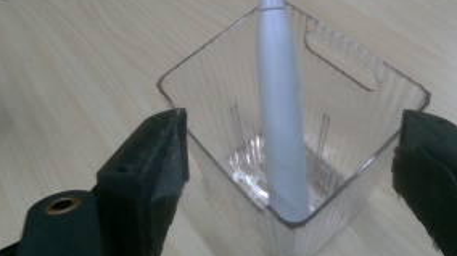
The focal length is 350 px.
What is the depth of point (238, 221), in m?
0.241
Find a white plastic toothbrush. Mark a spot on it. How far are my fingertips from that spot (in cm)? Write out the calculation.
Where the fingertips would meet: pixel (287, 128), depth ≈ 11.2 cm
White plastic toothbrush: pixel (279, 108), depth ≈ 19.5 cm
Forward = object depth - fingertip depth = 19.5 - 11.2 = 8.3 cm
Right of the fingertips ≈ 0.2 cm
Down from the fingertips ≈ -0.6 cm
Distance = √(forward² + right² + down²) = √(8.3² + 0.2² + (-0.6)²) = 8.3 cm
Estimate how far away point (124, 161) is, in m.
0.070
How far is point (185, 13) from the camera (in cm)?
39.6
